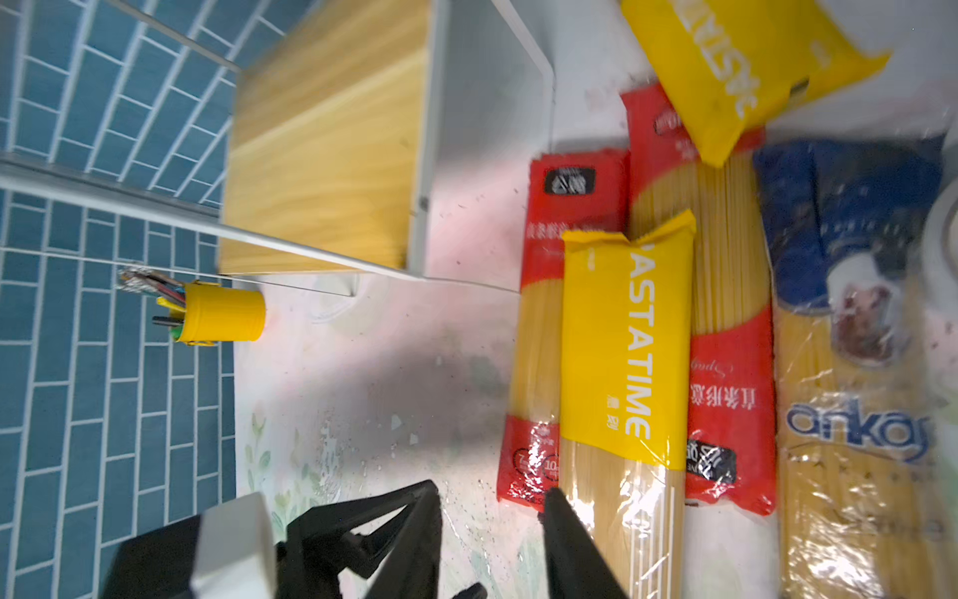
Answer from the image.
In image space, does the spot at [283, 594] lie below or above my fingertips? Below.
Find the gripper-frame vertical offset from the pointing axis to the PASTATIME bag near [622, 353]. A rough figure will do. 4 cm down.
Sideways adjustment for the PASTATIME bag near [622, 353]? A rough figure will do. 10 cm to the right.
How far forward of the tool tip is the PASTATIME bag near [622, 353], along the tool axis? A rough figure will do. 13 cm.
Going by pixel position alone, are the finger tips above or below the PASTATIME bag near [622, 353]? Below.
